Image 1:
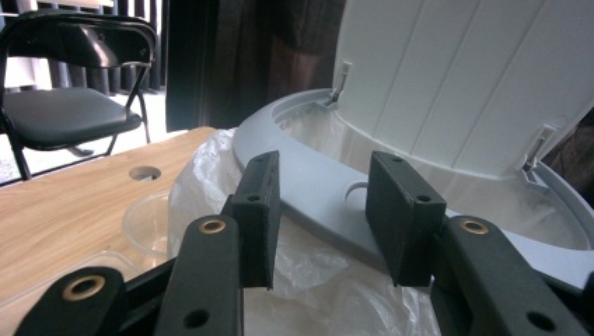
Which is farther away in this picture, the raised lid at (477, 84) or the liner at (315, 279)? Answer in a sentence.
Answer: Between the raised lid at (477, 84) and the liner at (315, 279), the greater distance from the camera belongs to the raised lid.
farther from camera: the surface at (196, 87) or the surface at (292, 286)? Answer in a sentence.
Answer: Ranking the surface at (196, 87) and the surface at (292, 286) by depth, the farther comes out as the surface at (196, 87).
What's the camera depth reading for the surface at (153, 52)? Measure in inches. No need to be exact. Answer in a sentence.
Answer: The z-distance from the camera to the surface at (153, 52) is 40 in.
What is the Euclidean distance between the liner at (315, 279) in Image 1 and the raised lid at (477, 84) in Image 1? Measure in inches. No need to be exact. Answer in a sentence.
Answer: The straight-line distance between the liner at (315, 279) in Image 1 and the raised lid at (477, 84) in Image 1 is 8 in.
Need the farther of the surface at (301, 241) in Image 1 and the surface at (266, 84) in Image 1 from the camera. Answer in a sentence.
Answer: Checking the surface at (301, 241) in Image 1 against the surface at (266, 84) in Image 1, the farther from the camera turns out to be the surface at (266, 84) in Image 1.
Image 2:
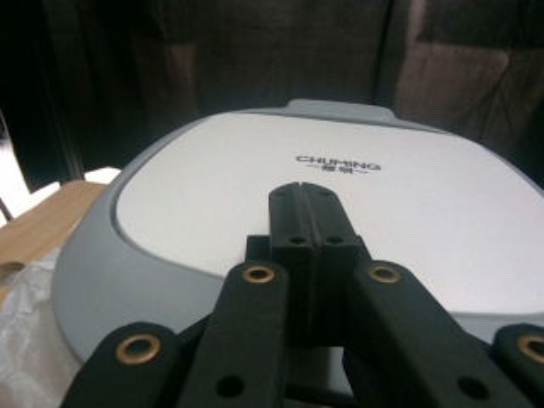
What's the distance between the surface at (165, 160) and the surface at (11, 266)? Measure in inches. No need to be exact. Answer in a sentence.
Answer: The vector from the surface at (165, 160) to the surface at (11, 266) has a length of 16 in.
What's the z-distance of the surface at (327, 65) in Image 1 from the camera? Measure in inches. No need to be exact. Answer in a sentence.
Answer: The depth of the surface at (327, 65) in Image 1 is 54 in.
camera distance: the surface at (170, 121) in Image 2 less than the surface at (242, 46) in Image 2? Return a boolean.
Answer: false
